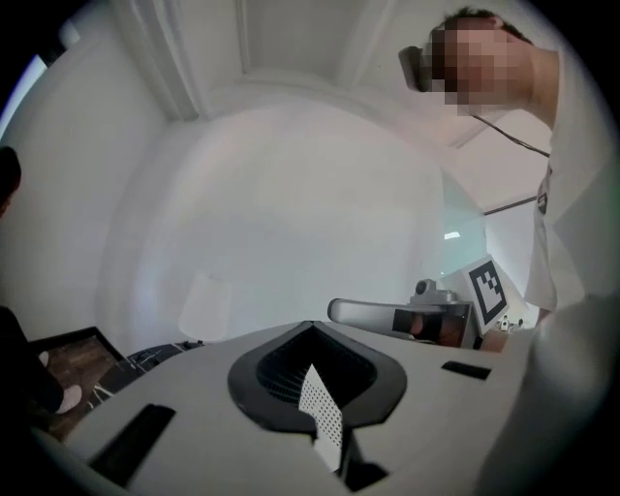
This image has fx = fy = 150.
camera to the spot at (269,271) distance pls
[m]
about 0.71 m
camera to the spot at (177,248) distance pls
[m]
about 0.66 m
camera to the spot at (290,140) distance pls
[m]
about 0.82 m
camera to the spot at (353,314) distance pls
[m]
about 0.12 m
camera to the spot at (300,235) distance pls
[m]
about 0.76 m
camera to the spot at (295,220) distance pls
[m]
about 0.76 m
